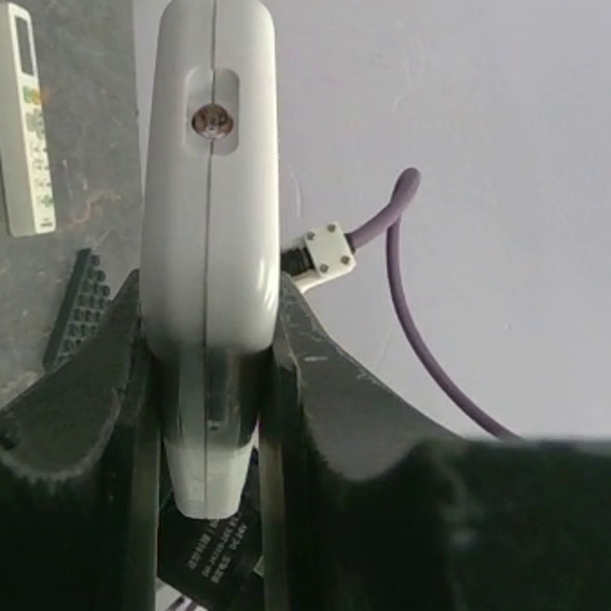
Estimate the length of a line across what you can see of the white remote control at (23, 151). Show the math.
True size ≈ 14.9 cm
Edges: (6, 2), (33, 234)
Size in pixels = sqrt((33 - 6)^2 + (234 - 2)^2) = 234 px
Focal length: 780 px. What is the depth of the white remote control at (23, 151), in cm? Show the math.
Distance from the camera = focal length * true size / size in pixels = 780 * 14.9 / 234 = 49.7 cm
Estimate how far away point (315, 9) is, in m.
0.940
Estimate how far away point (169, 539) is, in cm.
27.9
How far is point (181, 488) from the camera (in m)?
0.131
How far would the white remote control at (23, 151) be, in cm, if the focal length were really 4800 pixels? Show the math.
Distance from the camera = focal length * true size / size in pixels = 4800 * 14.9 / 234 = 305.6 cm
